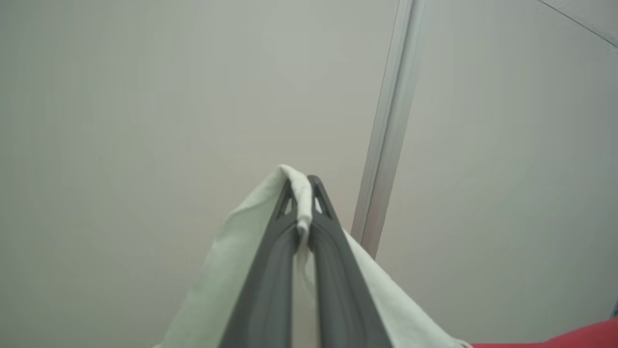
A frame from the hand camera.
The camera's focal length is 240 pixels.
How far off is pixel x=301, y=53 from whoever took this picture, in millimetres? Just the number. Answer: 403
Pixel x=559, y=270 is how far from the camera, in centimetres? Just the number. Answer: 58.2
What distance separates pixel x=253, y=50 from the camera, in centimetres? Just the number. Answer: 38.3
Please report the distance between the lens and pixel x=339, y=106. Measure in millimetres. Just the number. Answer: 431
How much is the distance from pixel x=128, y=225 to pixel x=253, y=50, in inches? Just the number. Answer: 13.2
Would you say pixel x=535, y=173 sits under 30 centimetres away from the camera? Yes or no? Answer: no
